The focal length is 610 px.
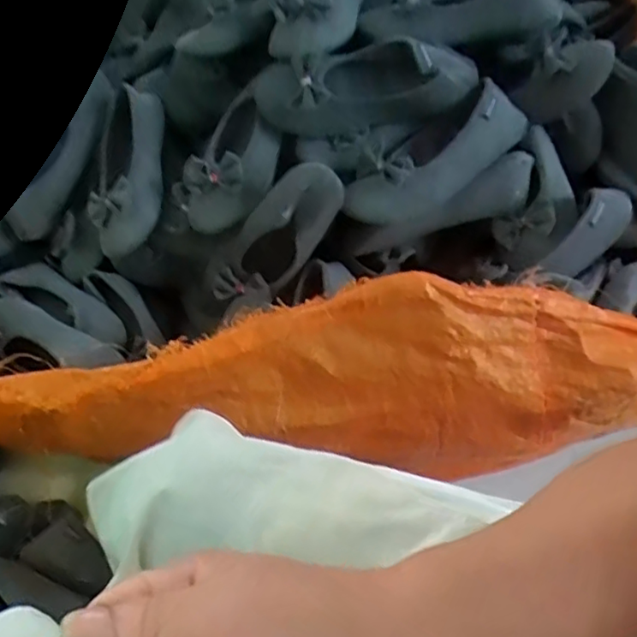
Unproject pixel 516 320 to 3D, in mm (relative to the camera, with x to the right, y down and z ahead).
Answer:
(199, 2, 617)

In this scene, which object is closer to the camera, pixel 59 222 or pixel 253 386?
pixel 253 386

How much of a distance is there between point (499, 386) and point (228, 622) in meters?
0.48

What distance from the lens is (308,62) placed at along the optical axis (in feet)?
2.39

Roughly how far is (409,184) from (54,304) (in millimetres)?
499

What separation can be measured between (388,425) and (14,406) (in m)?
0.38

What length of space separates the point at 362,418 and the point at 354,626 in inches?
18.11

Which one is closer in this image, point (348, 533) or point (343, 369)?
point (348, 533)

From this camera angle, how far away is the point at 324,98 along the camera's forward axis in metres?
0.73

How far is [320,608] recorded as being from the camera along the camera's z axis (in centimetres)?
20.5

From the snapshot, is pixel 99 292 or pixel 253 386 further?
pixel 99 292

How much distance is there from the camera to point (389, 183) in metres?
0.69

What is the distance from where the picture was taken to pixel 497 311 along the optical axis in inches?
23.92

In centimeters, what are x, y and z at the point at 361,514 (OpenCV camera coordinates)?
(2.8, 12.8, 40.2)

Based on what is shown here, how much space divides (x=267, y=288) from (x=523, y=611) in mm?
574

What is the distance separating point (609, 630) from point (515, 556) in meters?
0.05

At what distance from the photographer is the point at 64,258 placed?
882 millimetres

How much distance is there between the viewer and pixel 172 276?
818 mm

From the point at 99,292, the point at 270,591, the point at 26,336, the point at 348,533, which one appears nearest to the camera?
the point at 270,591

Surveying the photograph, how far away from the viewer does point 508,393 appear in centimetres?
63.1

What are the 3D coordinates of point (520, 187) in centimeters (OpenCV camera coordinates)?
(25.0, -16.2, 75.7)

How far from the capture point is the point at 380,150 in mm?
726

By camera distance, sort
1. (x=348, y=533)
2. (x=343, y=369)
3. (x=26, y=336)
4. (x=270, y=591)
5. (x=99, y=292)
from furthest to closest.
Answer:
(x=99, y=292) > (x=26, y=336) > (x=343, y=369) > (x=348, y=533) > (x=270, y=591)
